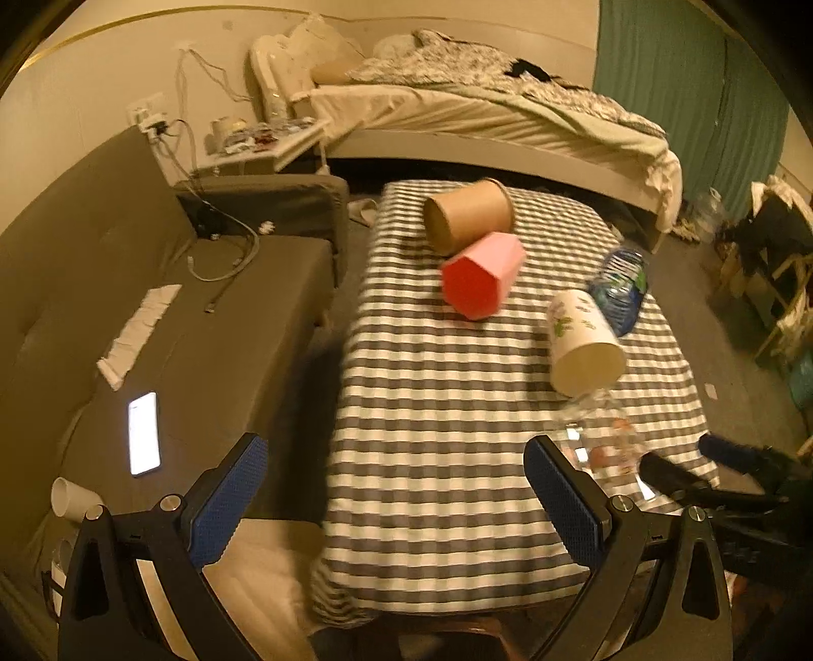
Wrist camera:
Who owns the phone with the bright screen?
I can't tell who owns the phone from the photo.
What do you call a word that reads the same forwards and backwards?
A word that reads the same in both directions is called a palindrome.
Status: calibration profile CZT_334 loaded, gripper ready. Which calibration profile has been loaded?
CZT_334
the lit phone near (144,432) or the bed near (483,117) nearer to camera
lit phone
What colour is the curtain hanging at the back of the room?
Green, with a bluish tint
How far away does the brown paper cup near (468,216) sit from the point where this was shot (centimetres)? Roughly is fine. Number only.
31
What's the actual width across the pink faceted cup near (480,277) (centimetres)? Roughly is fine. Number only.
6
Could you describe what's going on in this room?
A table with a checked cloth stands in the middle of a lived-in room, with several cups and a bottle lying on it. A sofa with a phone and some cables on it is to the left, and a bed with rumpled covers is at the back. Dark gripper fingers reach in from the bottom of the view.
